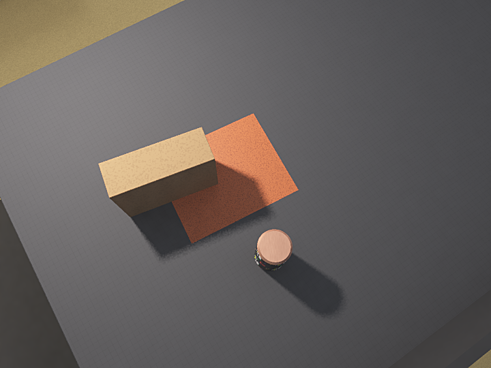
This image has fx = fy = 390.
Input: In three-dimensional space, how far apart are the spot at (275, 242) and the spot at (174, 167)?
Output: 237 mm
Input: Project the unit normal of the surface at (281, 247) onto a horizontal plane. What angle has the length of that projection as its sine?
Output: 0 deg
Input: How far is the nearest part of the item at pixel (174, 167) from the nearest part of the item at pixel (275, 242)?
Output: 164 mm
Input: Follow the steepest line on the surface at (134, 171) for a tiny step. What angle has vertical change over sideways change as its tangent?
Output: 0 deg
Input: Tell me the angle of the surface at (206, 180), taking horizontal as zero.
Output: 90 deg
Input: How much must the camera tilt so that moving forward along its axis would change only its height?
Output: 19 deg
